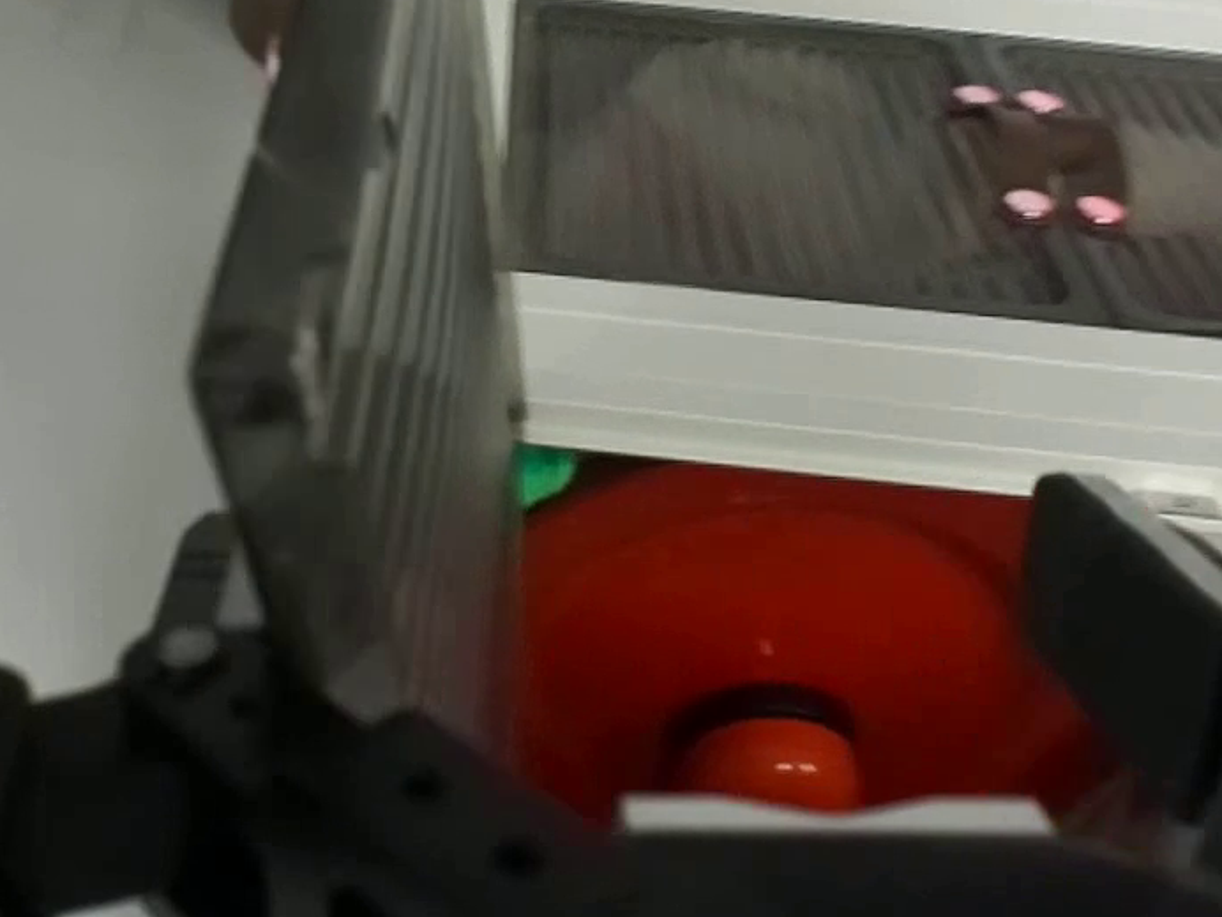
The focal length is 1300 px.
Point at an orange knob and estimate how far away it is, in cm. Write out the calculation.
Location: (776, 764)
Opposite edges: (691, 747), (860, 774)
Span in the image = √((860 − 691)² + (774 − 747)²) = 171 px
True span ≈ 5.8 cm
Depth = focal length × true span ÷ span in the image = 1300 × 5.8 ÷ 171 = 44.1 cm
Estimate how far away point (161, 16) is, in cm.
114.8
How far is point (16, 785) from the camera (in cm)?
9.8
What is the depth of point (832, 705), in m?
0.46
